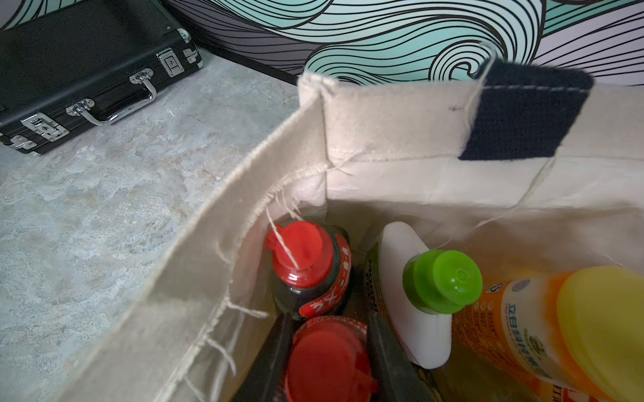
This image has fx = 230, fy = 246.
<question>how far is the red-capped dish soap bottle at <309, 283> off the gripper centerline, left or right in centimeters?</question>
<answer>0.8 centimeters to the left</answer>
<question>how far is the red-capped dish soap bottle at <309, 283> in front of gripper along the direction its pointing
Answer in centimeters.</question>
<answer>Approx. 1.0 centimeters</answer>
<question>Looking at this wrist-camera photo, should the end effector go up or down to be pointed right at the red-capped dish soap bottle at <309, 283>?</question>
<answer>Up</answer>
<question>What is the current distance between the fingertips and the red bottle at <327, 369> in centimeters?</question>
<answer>Approx. 2.9 centimeters</answer>
